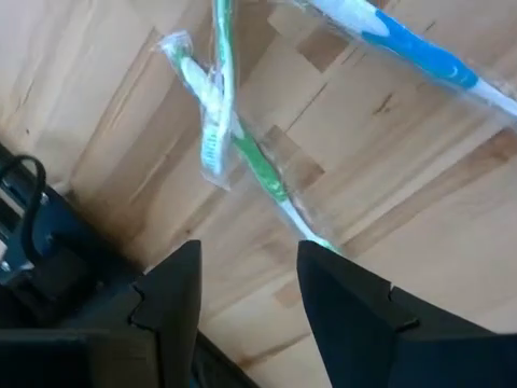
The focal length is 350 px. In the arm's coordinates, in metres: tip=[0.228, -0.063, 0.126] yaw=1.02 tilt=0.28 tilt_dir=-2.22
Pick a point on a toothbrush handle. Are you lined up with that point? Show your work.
Toothbrush handle: at (444, 66)
Going straight down, the gripper lands at: (287, 166)
Offset right in the picture ≈ 0.075 m
Offset up in the picture ≈ 0.059 m
Picture right, in the arm's axes = (cos(yaw), sin(yaw)) = (cos(1.02), sin(1.02)) = (0.523, 0.852)
Picture up, in the arm's axes = (-sin(yaw), cos(yaw)) = (-0.852, 0.523)
Move = offset right × picture right + offset up × picture up = 0.075 × (0.523, 0.852) + 0.059 × (-0.852, 0.523) = (-0.011, 0.095) m
New position = tip + move = (0.228, -0.063) + (-0.011, 0.095) = (0.217, 0.032) m
Distance to move = √((-0.011)² + 0.095²) = 0.096 m
Lined up (within 0.02 m)? 0.096 ≥ 0.02, so no
